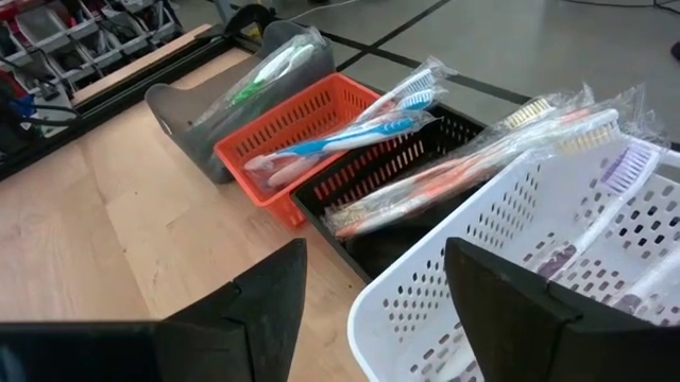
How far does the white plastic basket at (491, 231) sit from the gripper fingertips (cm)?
approximately 14.0 centimeters
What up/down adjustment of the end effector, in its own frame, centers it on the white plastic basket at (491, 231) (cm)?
4.5 centimeters down
